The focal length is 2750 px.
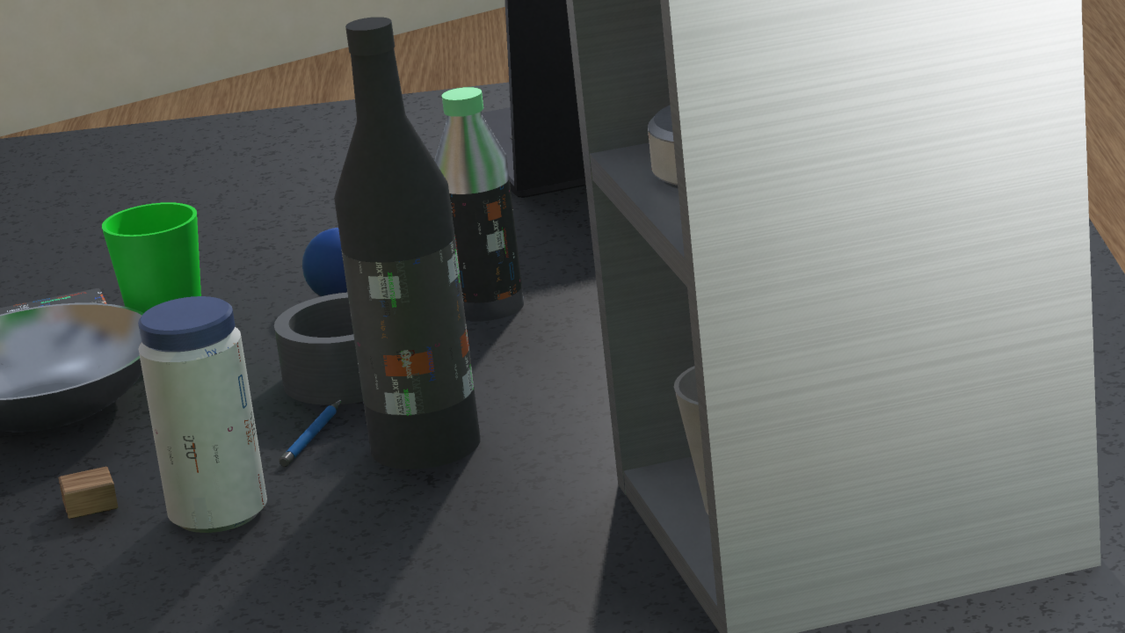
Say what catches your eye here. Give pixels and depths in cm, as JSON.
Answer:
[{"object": "block", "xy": [88, 492], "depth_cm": 183.5}, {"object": "bottle", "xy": [480, 208], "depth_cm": 205.7}]

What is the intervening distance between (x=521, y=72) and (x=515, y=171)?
0.317 feet

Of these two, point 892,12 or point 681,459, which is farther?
point 681,459

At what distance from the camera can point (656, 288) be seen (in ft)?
5.707

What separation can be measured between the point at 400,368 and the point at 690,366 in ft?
0.657

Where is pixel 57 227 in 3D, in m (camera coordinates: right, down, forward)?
(-0.441, -0.078, 2.399)

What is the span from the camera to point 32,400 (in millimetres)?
1923

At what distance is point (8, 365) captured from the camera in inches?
81.34

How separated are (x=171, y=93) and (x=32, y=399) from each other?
10.097ft

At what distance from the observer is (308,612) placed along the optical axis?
1.678 meters

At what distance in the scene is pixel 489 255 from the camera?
6.797ft

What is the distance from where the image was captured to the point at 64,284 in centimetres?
226.3

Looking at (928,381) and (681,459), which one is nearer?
(928,381)

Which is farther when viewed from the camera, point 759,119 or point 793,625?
point 793,625

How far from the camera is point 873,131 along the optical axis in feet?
4.903

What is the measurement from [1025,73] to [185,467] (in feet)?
2.002

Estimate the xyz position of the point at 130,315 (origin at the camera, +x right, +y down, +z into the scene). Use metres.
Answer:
(-0.323, -0.001, 2.058)

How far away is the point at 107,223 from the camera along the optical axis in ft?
6.821
